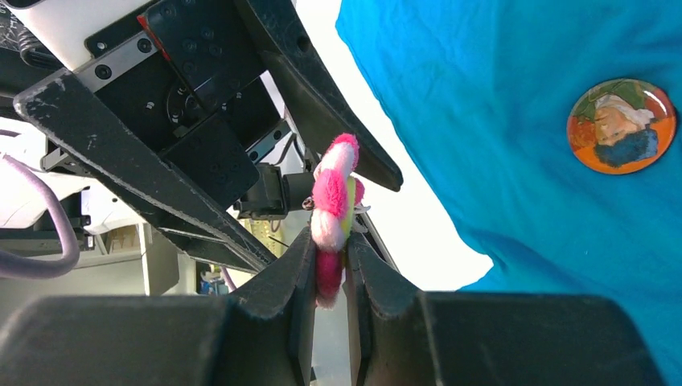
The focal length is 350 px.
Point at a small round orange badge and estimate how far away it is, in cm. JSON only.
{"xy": [621, 120], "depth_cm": 15.6}
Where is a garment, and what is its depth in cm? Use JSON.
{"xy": [479, 68], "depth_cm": 23.8}
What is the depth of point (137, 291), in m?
2.90
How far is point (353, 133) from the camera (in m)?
0.16
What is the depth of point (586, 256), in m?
0.18
